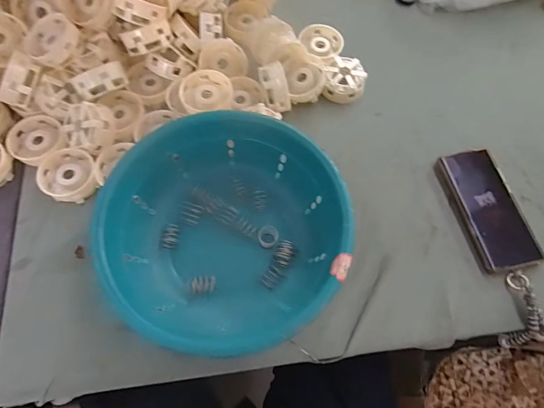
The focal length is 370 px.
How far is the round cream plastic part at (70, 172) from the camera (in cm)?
46.4
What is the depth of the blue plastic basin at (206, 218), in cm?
42.4
